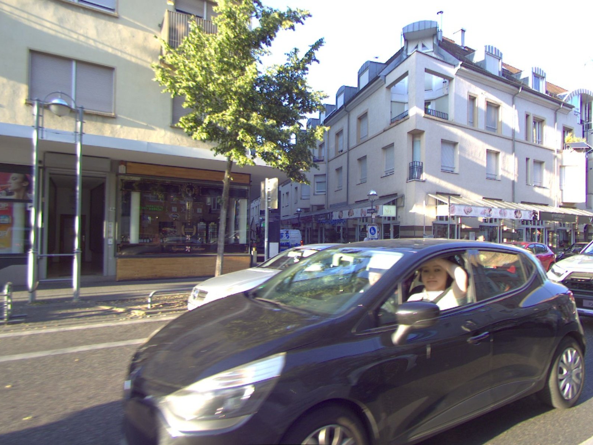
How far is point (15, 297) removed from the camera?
26.7 feet

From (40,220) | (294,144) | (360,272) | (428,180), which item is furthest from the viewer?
(428,180)

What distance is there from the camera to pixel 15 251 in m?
9.97

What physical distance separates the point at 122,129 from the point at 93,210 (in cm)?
464

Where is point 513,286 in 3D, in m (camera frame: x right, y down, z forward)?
(1.92, 0.55, 3.26)

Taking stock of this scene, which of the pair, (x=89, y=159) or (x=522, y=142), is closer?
(x=89, y=159)

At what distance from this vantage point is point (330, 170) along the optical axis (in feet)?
96.2

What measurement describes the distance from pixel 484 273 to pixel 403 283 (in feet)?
2.64

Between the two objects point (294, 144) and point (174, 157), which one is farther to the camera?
point (174, 157)

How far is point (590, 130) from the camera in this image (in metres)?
29.0

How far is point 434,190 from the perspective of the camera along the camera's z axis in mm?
19537

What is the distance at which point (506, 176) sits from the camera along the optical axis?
22676 mm

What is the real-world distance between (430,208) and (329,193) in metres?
11.3

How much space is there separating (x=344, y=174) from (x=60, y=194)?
17692 mm

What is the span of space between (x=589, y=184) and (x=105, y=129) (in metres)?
33.6

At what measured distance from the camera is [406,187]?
1889 cm

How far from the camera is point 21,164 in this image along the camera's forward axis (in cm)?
1007

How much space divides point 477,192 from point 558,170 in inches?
390

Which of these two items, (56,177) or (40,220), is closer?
(40,220)

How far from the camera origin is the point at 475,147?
2104 cm

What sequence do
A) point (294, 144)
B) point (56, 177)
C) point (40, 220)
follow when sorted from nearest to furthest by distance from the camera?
1. point (294, 144)
2. point (40, 220)
3. point (56, 177)

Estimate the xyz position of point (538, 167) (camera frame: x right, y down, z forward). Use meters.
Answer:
(16.44, -3.56, 25.06)

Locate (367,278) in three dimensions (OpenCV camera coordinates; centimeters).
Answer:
(68, 52, 353)
